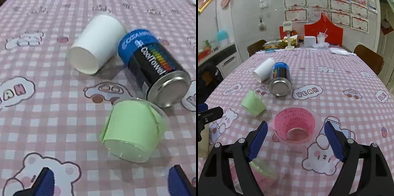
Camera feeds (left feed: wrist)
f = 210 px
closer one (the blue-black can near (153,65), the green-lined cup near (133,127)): The green-lined cup
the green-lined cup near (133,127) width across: 5.7 centimeters
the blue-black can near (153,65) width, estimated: 6.0 centimeters
